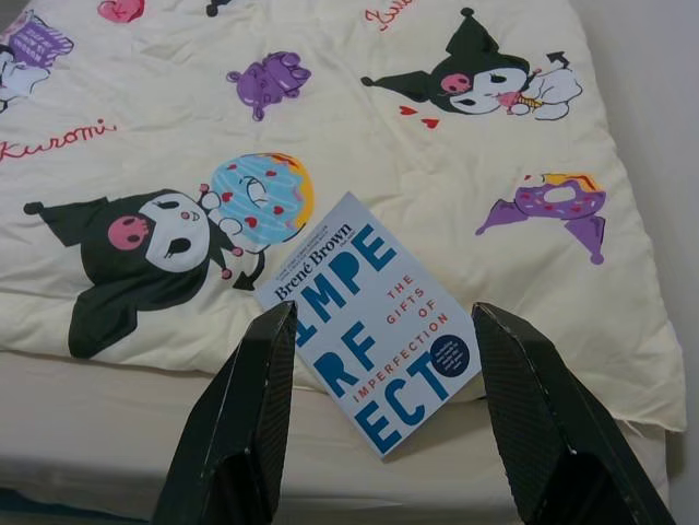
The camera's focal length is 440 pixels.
distance from camera to the light blue book seen at (371, 323)?
Answer: 397mm from the camera.
the depth at pixel (568, 224)?
Answer: It's roughly 428mm from the lens.
Can you tell how far pixel (411, 458) is from the camera?
Answer: Somewhere near 392mm.
